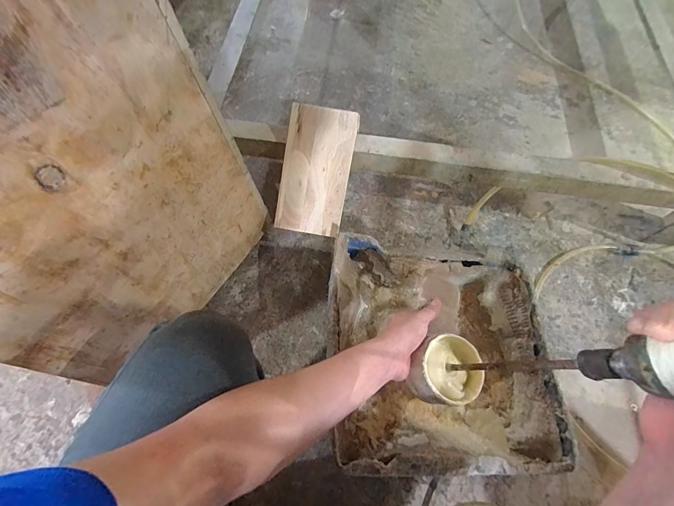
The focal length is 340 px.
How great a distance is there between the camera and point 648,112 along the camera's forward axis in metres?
0.94

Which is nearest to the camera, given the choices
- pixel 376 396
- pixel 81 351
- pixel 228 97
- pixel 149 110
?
pixel 149 110

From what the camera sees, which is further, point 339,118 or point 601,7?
point 601,7

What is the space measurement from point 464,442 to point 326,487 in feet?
0.81

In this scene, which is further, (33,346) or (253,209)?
(253,209)

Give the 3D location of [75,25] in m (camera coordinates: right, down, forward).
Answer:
(-0.212, -0.184, 0.274)

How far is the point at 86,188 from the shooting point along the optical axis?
34.7 centimetres

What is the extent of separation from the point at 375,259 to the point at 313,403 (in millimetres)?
412

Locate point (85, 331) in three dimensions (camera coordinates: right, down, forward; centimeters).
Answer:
(-32.0, 10.1, 43.3)

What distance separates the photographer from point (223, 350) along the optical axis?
1.109 ft

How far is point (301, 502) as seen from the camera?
1.888 ft

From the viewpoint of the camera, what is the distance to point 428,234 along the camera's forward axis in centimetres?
79.8

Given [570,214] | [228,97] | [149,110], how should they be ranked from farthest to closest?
1. [228,97]
2. [570,214]
3. [149,110]

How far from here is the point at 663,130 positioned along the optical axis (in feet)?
3.03

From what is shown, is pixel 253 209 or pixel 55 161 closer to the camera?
pixel 55 161

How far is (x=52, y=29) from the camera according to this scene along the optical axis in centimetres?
26.4

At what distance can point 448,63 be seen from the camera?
3.358 ft

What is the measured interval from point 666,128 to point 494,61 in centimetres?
49.7

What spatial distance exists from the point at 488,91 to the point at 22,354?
1.15m

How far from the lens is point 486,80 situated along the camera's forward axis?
100.0 centimetres

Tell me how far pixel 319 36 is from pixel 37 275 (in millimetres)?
1053

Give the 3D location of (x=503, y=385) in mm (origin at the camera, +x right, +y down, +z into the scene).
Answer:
(307, 245, 627)

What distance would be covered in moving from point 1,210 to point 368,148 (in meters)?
0.55
